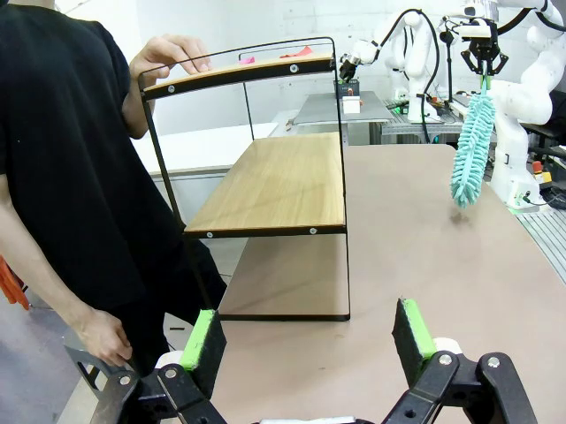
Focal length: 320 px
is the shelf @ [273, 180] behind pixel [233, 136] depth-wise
No.
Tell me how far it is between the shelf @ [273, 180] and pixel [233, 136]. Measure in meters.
1.009 m or so.
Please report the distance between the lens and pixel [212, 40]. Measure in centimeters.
Roughly 261.1 cm from the viewpoint.
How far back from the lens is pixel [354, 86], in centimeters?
Its depth is about 214.3 cm.
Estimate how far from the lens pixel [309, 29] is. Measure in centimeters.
Depth: 301.5 cm.
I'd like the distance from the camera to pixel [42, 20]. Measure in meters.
Its depth is about 0.356 m.
